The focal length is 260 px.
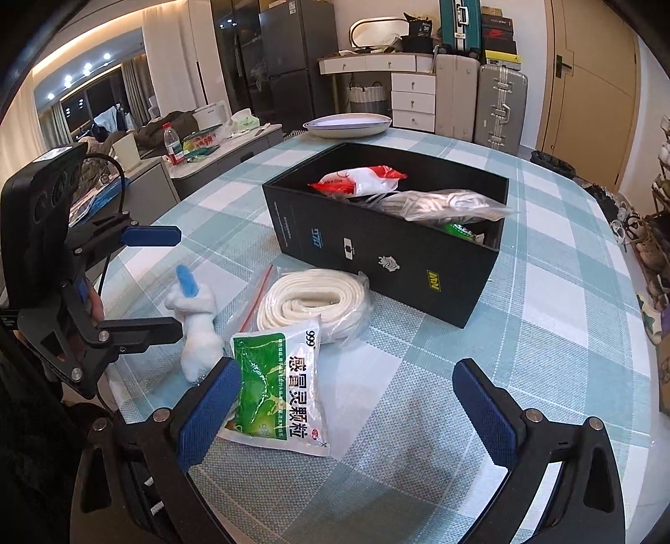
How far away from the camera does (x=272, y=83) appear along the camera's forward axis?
1816 mm

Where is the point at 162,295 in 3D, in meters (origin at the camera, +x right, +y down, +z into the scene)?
(-0.192, 0.006, 0.216)

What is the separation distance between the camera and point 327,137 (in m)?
0.472

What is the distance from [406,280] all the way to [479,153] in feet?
1.394

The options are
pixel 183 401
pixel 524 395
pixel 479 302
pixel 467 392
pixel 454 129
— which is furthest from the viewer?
pixel 454 129

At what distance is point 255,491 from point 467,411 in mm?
124

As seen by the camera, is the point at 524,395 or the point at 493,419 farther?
the point at 524,395

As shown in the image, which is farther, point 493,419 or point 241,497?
point 241,497

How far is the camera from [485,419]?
76 millimetres

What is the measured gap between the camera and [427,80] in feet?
4.285

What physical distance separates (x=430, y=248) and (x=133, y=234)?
0.760 ft

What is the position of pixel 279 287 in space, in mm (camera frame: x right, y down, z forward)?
(-51, -2, 188)

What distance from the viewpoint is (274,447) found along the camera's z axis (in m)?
0.121

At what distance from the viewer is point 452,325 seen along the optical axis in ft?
0.573

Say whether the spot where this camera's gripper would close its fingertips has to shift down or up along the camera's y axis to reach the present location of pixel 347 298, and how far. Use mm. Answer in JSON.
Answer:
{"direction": "up", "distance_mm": 31}

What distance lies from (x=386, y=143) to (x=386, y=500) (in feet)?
1.740

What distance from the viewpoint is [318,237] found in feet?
0.629

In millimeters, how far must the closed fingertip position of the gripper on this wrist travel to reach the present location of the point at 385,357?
42

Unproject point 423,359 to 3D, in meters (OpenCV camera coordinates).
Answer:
(0.050, 0.046, 0.160)

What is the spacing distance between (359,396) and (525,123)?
2459 millimetres

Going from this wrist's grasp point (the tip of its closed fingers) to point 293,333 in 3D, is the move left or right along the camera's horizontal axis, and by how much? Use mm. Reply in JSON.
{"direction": "left", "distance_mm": 34}

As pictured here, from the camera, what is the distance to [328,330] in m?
0.154

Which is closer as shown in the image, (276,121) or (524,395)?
(524,395)

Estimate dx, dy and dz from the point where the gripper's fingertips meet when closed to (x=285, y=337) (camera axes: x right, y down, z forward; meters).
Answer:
(-0.039, -0.008, 0.023)

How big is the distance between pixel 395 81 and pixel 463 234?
1959mm

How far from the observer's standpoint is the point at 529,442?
5.1cm

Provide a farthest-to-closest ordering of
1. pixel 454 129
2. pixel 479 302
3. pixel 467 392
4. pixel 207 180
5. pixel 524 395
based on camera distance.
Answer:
1. pixel 454 129
2. pixel 207 180
3. pixel 479 302
4. pixel 524 395
5. pixel 467 392
